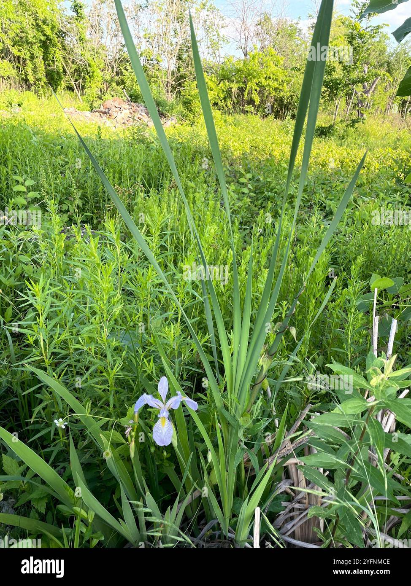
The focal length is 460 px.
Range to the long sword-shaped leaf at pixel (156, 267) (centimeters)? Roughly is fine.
approximately 58 cm
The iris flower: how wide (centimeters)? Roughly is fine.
approximately 8 cm
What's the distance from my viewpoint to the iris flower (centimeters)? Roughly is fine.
approximately 62 cm
